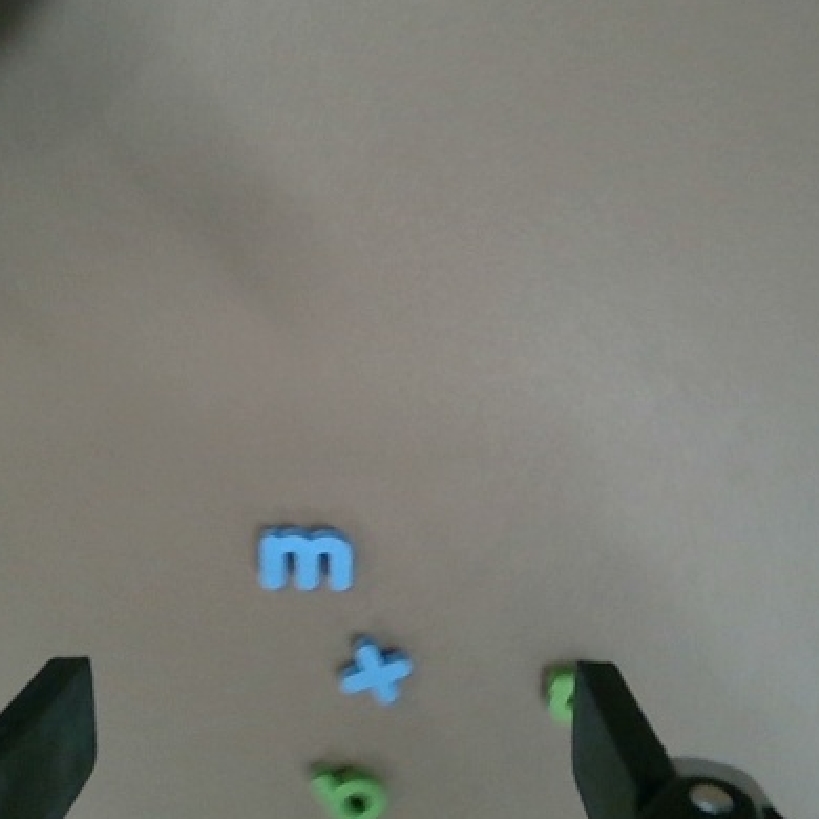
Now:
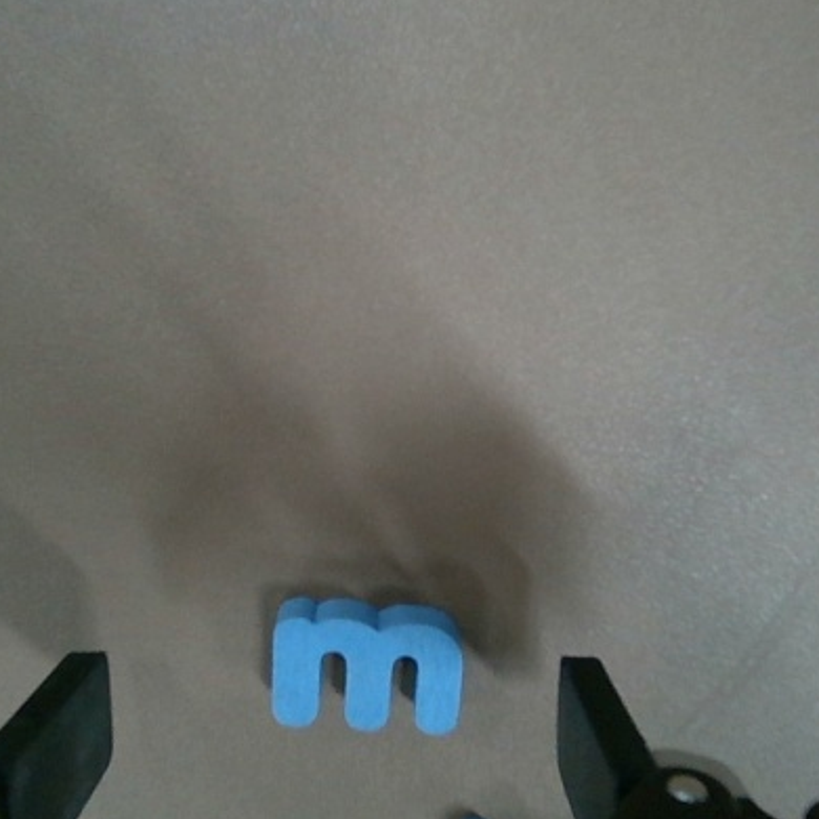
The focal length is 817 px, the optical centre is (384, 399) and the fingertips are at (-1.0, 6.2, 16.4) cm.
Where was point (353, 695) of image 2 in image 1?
[299, 573]
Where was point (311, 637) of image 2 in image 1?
[278, 545]
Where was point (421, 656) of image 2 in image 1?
[331, 552]
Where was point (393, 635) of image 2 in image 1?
[318, 542]
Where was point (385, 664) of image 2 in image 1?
[314, 557]
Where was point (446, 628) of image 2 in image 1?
[344, 539]
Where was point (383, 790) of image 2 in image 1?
[314, 624]
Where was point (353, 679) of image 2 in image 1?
[299, 565]
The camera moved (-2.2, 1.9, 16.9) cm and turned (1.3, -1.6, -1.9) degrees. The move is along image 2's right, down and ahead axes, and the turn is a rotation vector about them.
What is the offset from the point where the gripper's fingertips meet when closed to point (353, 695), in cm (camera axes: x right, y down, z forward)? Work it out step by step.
In image 1: (299, 573)
Lens distortion: small
Without the rotation = (299, 573) rotated by (-1.3, 1.6, 1.9) degrees = (316, 589)
Parallax in y = 589 - 695 = -106 px
Pixels from centre = 589 - 399 = 190 px
Depth = (focal length · move down - pixels from centre · move ahead) / parallax = (817 · 1.9 - 190 · 16.9) / (-106) = (1552.3 - 3211) / (-106) = -1658.7 / (-106) = 15.6 cm
Right of the camera = (x - centre x) · depth / focal length = (353 - 384) · 15.6 / 817 = -0.6 cm
Down from the camera = (y - centre y) · depth / focal length = (695 - 399) · 15.6 / 817 = 5.7 cm
Offset = (right, down, depth) - fingertips = (-0.6, 5.7, 15.6) - (-1.0, 6.2, 16.4) = (0.4, -0.5, -0.8) cm
Would the fingertips close on that exact spot? yes
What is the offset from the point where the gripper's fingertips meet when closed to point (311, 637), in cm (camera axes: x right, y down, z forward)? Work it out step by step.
In image 1: (278, 545)
Lens distortion: small
Without the rotation = (278, 545) rotated by (-1.3, 1.6, 1.9) degrees = (296, 560)
Parallax in y = 560 - 637 = -77 px
Pixels from centre = 560 - 399 = 161 px
Depth = (focal length · move down - pixels from centre · move ahead) / parallax = (817 · 1.9 - 161 · 16.9) / (-77) = (1552.3 - 2720.9) / (-77) = -1168.6 / (-77) = 15.2 cm
Right of the camera = (x - centre x) · depth / focal length = (311 - 384) · 15.2 / 817 = -1.4 cm
Down from the camera = (y - centre y) · depth / focal length = (637 - 399) · 15.2 / 817 = 4.4 cm
Offset = (right, down, depth) - fingertips = (-1.4, 4.4, 15.2) - (-1.0, 6.2, 16.4) = (-0.4, -1.8, -1.2) cm
Would the fingertips close on that exact spot? no
